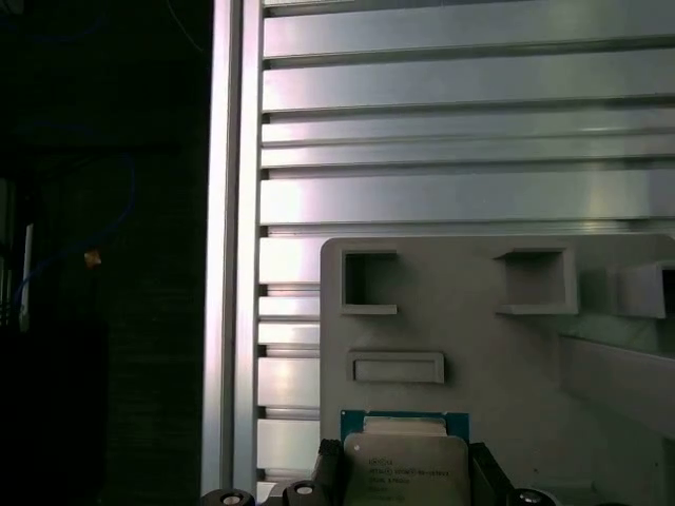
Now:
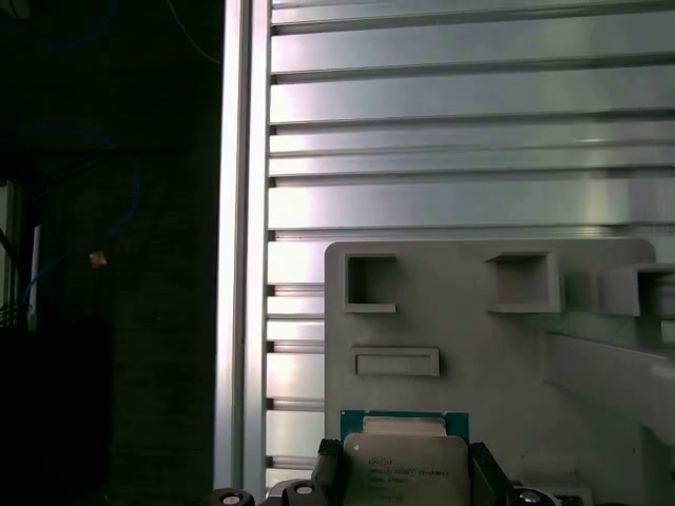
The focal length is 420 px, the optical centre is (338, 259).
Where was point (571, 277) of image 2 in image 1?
[586, 276]
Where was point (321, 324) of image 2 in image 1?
[316, 326]
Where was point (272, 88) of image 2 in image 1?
[265, 73]
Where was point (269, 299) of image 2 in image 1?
[261, 300]
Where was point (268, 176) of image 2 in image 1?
[260, 168]
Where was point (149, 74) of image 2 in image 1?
[144, 71]
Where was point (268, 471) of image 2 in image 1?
[259, 484]
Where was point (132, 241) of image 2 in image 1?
[127, 241]
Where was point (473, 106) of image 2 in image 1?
[478, 93]
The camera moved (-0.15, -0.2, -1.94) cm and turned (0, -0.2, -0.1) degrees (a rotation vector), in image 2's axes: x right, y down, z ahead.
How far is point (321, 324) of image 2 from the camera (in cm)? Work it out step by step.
Match in image 1: (316, 326)
Lens distortion: small
Without the rotation = (316, 326) rotated by (0, 0.2, 0.1) degrees = (317, 326)
Shift in x = 317 - 321 = -4 px, too small to triangulate
Depth: about 29.1 cm
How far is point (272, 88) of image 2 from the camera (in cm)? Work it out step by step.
Match in image 1: (265, 73)
Lens distortion: small
Without the rotation = (265, 73) rotated by (0, 0.2, 0.1) degrees = (267, 73)
Shift in y = 73 - 88 = -15 px
Pixels from centre = 73 - 259 = -186 px
Depth = (focal length * move down - pixels from centre * move ahead) / shift = (420 * (-0.2) - (-186) * (-1.94)) / (-15) = (-84 - 360.84) / (-15) = -444.84 / (-15) = 29.7 cm
